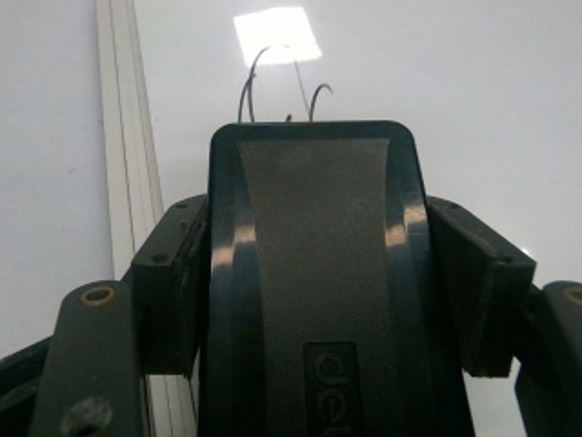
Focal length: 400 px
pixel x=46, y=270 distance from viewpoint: 126 mm
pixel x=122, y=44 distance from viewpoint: 166 mm
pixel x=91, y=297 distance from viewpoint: 66 mm
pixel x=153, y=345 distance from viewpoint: 69 mm
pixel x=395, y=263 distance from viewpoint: 79 mm
